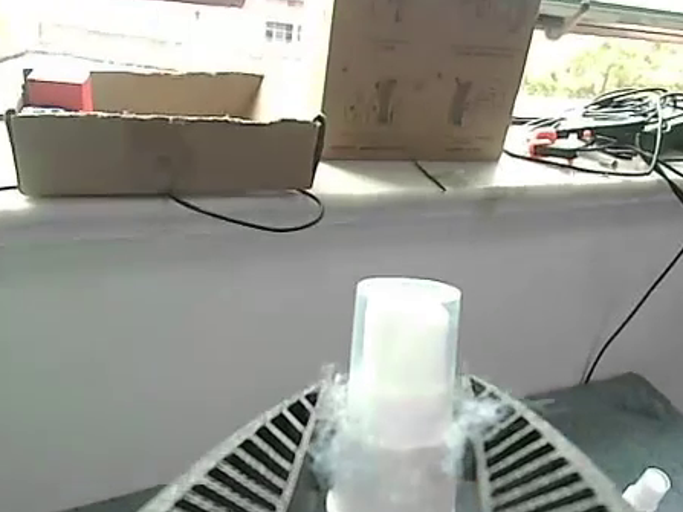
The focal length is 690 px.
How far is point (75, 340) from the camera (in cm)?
49.7
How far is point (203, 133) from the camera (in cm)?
43.8
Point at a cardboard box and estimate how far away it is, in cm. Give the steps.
Location: (196, 132)
Edges: (10, 135), (320, 132)
Size in pixels = √((320 − 10)² + (135 − 132)²) = 310 px
Actual size ≈ 18.6 cm
Depth = focal length × actual size / size in pixels = 690 × 18.6 / 310 = 41.4 cm
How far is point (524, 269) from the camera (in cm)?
70.0
